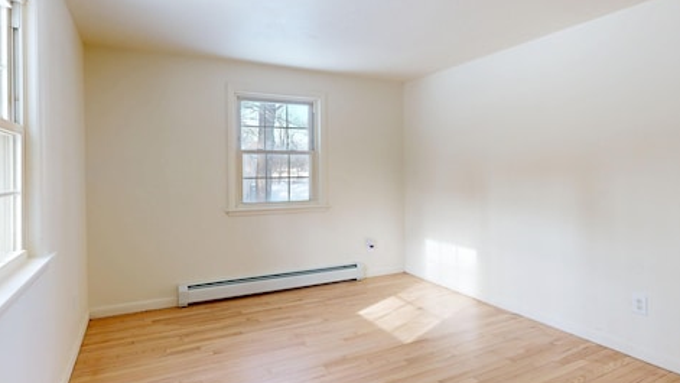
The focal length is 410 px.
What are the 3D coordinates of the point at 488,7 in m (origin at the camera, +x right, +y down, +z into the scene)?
(0.96, -1.18, 2.63)

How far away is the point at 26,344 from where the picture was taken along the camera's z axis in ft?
5.32

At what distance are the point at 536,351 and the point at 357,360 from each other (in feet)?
3.97

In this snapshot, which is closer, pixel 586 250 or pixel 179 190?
pixel 586 250

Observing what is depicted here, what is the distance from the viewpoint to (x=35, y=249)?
181 centimetres

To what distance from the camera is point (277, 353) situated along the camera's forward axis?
2793 mm

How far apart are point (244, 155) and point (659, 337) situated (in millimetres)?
3464

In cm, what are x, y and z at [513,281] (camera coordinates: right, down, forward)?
(147, 76, 355)

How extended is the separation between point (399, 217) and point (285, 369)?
2607 millimetres

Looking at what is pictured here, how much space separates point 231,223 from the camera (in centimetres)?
393

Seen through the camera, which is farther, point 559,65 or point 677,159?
point 559,65

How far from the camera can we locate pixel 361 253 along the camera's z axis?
15.1 ft

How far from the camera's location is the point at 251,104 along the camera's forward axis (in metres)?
4.05

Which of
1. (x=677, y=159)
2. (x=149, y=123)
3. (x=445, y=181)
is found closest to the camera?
(x=677, y=159)

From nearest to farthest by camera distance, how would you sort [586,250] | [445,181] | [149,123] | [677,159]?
[677,159]
[586,250]
[149,123]
[445,181]

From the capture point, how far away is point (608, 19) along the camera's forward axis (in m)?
2.75

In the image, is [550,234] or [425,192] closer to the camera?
[550,234]

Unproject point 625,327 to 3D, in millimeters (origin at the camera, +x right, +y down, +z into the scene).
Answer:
(1880, 890, 2784)

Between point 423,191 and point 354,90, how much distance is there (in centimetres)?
135

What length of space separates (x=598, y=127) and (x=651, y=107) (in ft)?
1.11

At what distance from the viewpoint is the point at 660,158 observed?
2552 mm

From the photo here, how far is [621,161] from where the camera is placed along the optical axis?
2746 mm

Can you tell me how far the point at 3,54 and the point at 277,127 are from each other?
8.71 ft
